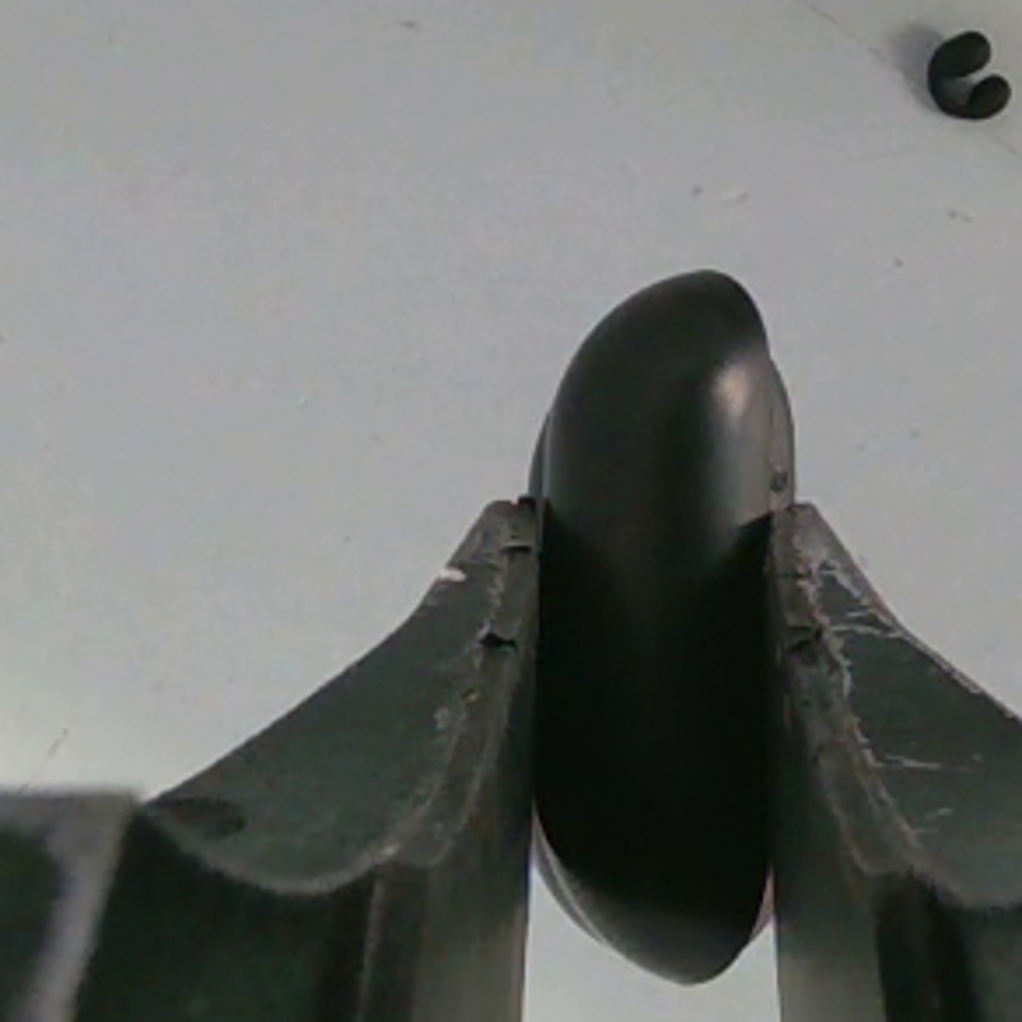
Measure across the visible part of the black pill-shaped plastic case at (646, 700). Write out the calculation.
Real size ≈ 6.2 cm
Edge pixels: (631, 961), (672, 276)
Size in the image = sqrt((672 - 631)^2 + (961 - 276)^2) = 686 px
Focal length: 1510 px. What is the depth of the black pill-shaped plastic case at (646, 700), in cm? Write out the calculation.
Depth = focal length * real size / size in the image = 1510 * 6.2 / 686 = 13.6 cm
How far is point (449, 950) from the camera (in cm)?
7.8
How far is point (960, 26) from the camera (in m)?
0.464
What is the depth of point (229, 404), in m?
0.368
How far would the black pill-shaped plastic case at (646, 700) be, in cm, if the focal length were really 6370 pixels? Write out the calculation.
Depth = focal length * real size / size in the image = 6370 * 6.2 / 686 = 57.6 cm
